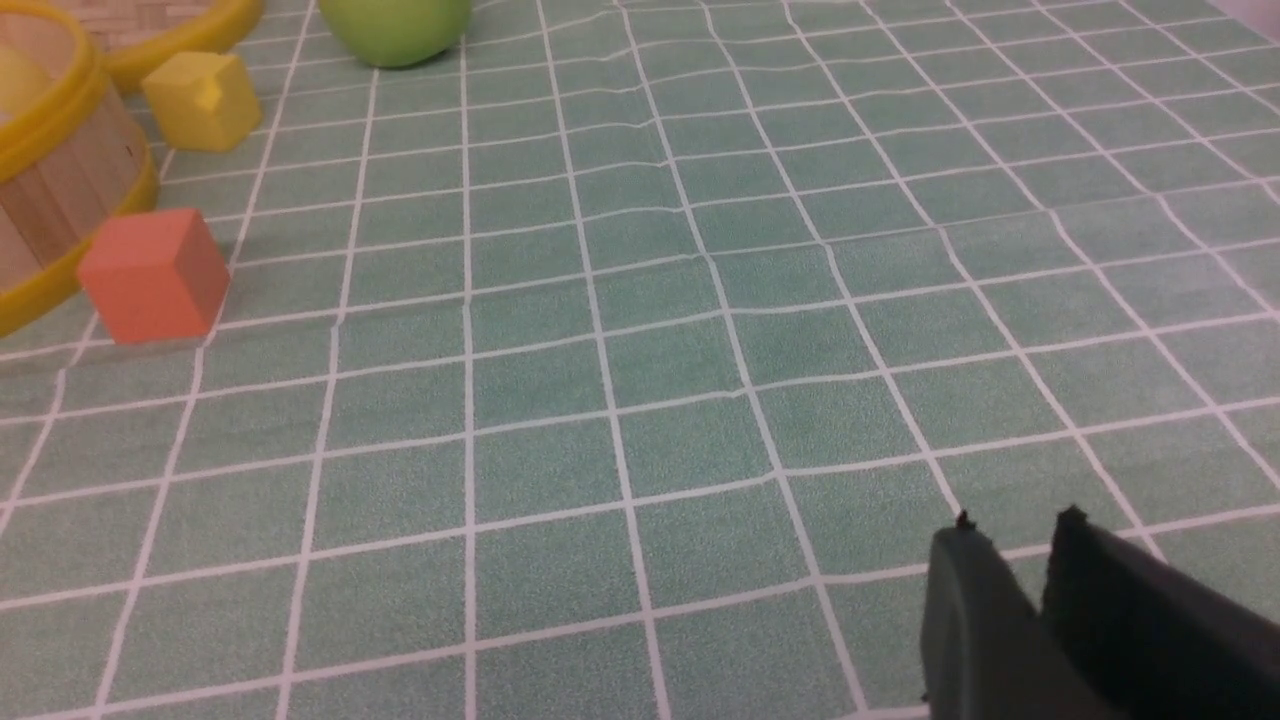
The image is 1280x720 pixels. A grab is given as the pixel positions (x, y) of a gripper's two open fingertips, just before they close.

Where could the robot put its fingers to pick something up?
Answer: [[85, 307], [253, 294]]

